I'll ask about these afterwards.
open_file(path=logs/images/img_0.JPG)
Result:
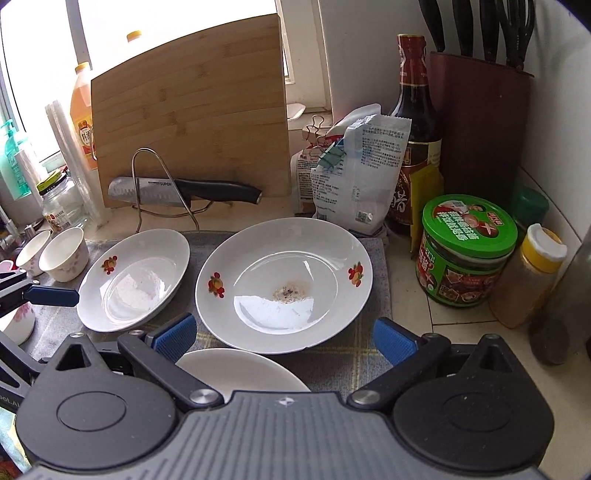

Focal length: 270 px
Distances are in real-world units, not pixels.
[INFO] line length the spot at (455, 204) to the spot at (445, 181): 4.8 cm.
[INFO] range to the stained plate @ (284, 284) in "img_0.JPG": 29.8 cm.
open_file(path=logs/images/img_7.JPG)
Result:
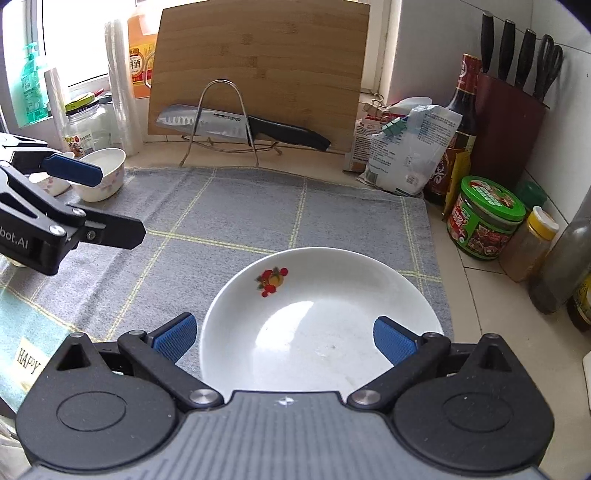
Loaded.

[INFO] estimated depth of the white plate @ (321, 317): 22.9 cm.
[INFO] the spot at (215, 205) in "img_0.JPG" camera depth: 45.9 cm.
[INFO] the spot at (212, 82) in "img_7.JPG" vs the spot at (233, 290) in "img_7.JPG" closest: The spot at (233, 290) in "img_7.JPG".
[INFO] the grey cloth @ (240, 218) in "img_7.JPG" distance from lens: 34.2 cm.
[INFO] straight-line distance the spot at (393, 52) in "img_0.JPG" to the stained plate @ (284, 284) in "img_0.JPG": 33.7 cm.
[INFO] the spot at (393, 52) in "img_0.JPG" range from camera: 27.5 cm.
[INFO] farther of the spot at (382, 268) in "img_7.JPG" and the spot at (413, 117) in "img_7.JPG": The spot at (413, 117) in "img_7.JPG".
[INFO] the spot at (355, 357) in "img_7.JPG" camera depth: 20.1 cm.
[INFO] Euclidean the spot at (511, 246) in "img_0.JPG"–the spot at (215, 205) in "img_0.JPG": 43.0 cm.
